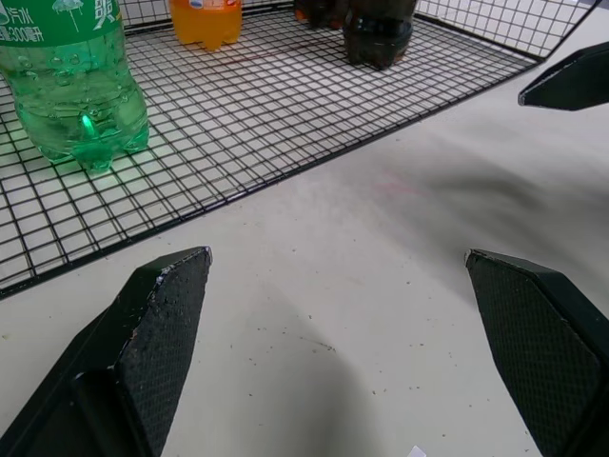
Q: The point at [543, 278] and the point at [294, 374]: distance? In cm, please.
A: 8.6 cm or so.
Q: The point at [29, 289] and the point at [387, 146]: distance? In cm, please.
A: 20.2 cm or so.
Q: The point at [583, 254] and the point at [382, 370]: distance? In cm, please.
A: 12.4 cm or so.
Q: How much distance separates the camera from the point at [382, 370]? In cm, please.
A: The camera is 13.2 cm from the point at [382, 370].
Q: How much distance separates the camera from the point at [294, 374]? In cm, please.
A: Roughly 12.9 cm from the viewpoint.
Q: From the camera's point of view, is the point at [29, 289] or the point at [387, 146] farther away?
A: The point at [387, 146] is the farther one.
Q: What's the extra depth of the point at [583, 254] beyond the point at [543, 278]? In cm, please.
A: I'd say 10.7 cm.
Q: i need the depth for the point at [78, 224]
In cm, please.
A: Looks like 17.5 cm.
